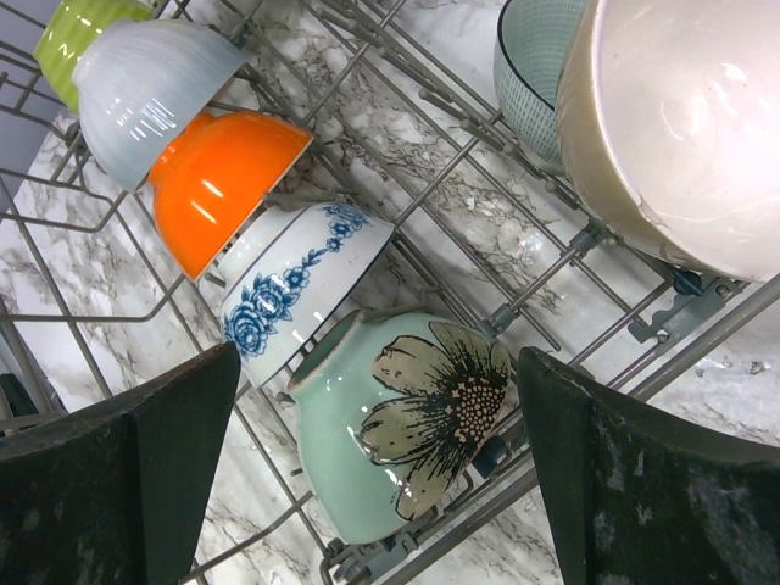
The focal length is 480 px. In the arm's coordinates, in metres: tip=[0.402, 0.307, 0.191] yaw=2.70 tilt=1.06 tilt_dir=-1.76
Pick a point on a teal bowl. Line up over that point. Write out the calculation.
Teal bowl: at (538, 29)
Spot straight below the gripper: (433, 359)
Offset right in the picture ≈ 0.045 m
Offset up in the picture ≈ 0.166 m
Picture right, in the arm's axes = (cos(yaw), sin(yaw)) = (cos(2.70), sin(2.70)) = (-0.904, 0.427)
Picture up, in the arm's axes = (-sin(yaw), cos(yaw)) = (-0.427, -0.904)
Move = offset right · picture right + offset up · picture up = 0.045 · (-0.904, 0.427) + 0.166 · (-0.427, -0.904) = (-0.112, -0.131) m
Target = tip + move = (0.402, 0.307) + (-0.112, -0.131) = (0.290, 0.176) m
Length of the move = √((-0.112)² + (-0.131)²) = 0.172 m
Lined up already (within 0.02 m)? 0.172 ≥ 0.02, so no
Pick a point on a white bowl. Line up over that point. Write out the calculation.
White bowl: at (296, 262)
Spot straight below the gripper: (433, 359)
Offset right in the picture ≈ -0.063 m
Offset up in the picture ≈ 0.046 m
Picture right, in the arm's axes = (cos(yaw), sin(yaw)) = (cos(2.70), sin(2.70)) = (-0.904, 0.427)
Picture up, in the arm's axes = (-sin(yaw), cos(yaw)) = (-0.427, -0.904)
Move = offset right · picture right + offset up · picture up = -0.063 · (-0.904, 0.427) + 0.046 · (-0.427, -0.904) = (0.037, -0.068) m
Target = tip + move = (0.402, 0.307) + (0.037, -0.068) = (0.439, 0.239) m
Length of the move = √(0.037² + (-0.068)²) = 0.077 m
Lined up already (within 0.02 m)? 0.077 ≥ 0.02, so no
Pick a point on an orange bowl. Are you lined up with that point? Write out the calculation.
Orange bowl: at (212, 176)
Spot straight below the gripper: (433, 359)
Offset right in the picture ≈ -0.119 m
Offset up in the picture ≈ 0.099 m
Picture right, in the arm's axes = (cos(yaw), sin(yaw)) = (cos(2.70), sin(2.70)) = (-0.904, 0.427)
Picture up, in the arm's axes = (-sin(yaw), cos(yaw)) = (-0.427, -0.904)
Move = offset right · picture right + offset up · picture up = -0.119 · (-0.904, 0.427) + 0.099 · (-0.427, -0.904) = (0.065, -0.140) m
Target = tip + move = (0.402, 0.307) + (0.065, -0.140) = (0.467, 0.167) m
Length of the move = √(0.065² + (-0.140)²) = 0.154 m
Lined up (within 0.02 m)? 0.154 ≥ 0.02, so no
